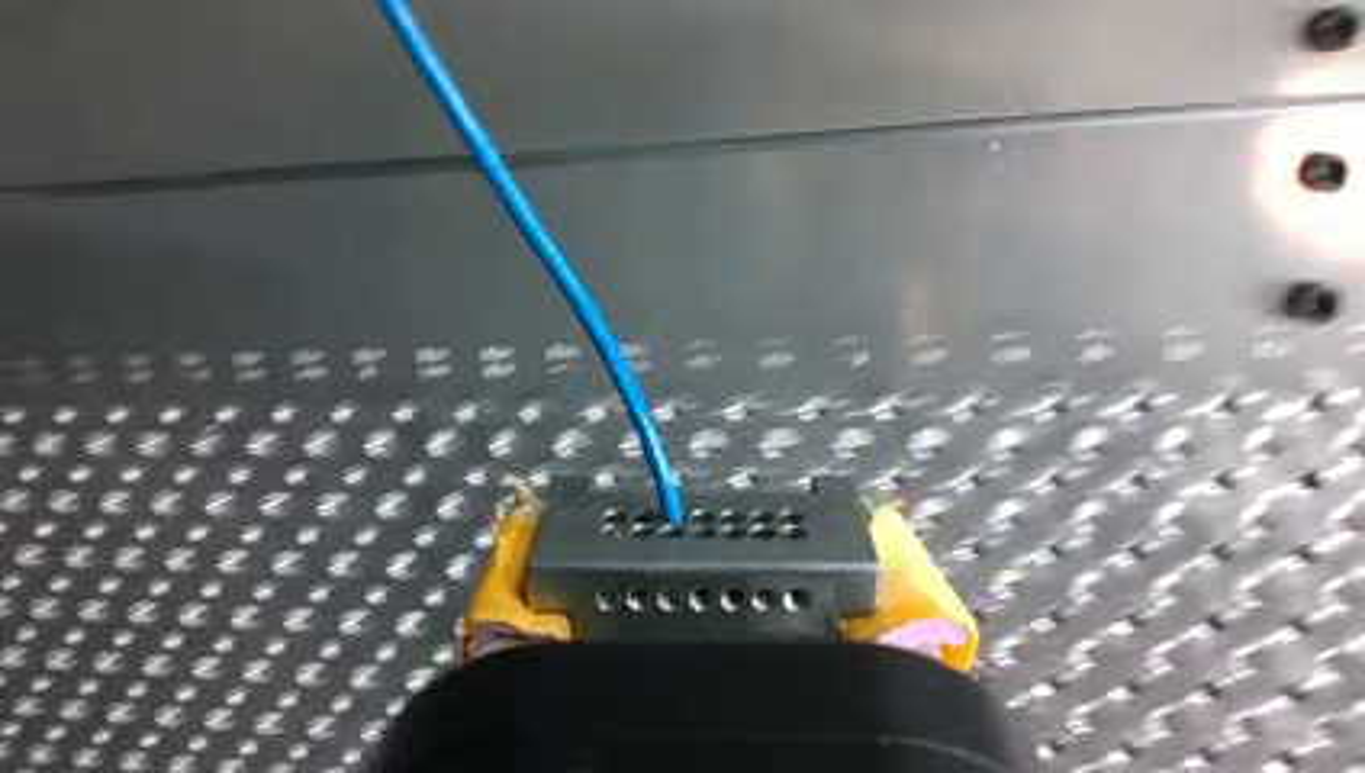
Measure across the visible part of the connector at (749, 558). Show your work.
True size ≈ 4.1 cm
Endpoints: (529, 558), (877, 558)
Size in pixels = 877 − 529 = 348 px
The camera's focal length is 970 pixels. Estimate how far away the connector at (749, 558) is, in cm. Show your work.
Distance = focal length × true size ÷ size in pixels = 970 × 4.1 ÷ 348 = 11.4 cm
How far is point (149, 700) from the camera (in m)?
0.341
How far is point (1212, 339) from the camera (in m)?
0.236
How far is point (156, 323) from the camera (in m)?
0.297
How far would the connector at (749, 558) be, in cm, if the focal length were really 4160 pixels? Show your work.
Distance = focal length × true size ÷ size in pixels = 4160 × 4.1 ÷ 348 = 49.0 cm
